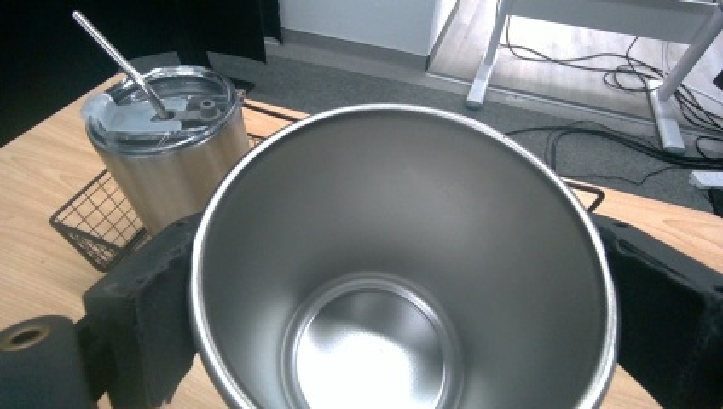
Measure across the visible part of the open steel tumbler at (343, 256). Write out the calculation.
Real size ≈ 8.0 cm
Opposite edges: (191, 256), (606, 256)
Size in pixels = 606 - 191 = 415 px
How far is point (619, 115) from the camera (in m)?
1.58
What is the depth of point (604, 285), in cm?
7.1
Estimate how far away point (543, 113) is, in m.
1.59
